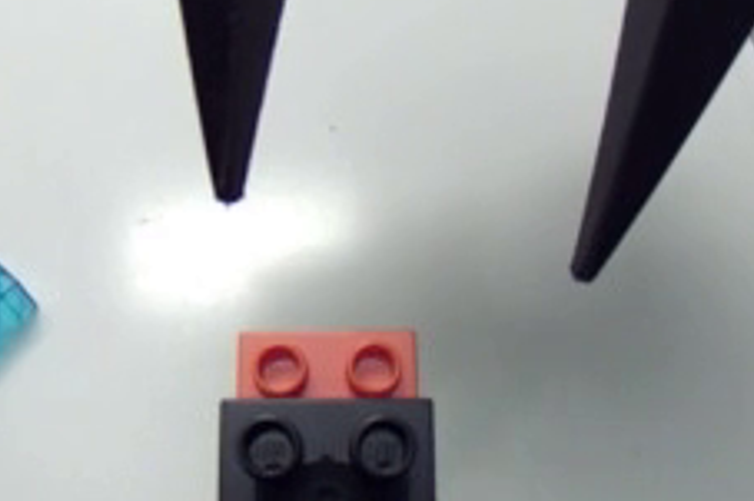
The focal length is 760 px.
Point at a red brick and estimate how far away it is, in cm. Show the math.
Location: (327, 366)
Edges: (237, 363), (416, 363)
Span in the image = 416 - 237 = 179 px
Actual span: about 3.2 cm
Depth = focal length * actual span / span in the image = 760 * 3.2 / 179 = 13.6 cm
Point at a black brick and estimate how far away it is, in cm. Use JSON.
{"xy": [330, 492], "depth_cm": 11.1}
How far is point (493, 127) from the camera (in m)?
0.27
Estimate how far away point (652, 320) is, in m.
0.24
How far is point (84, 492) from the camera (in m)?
0.22
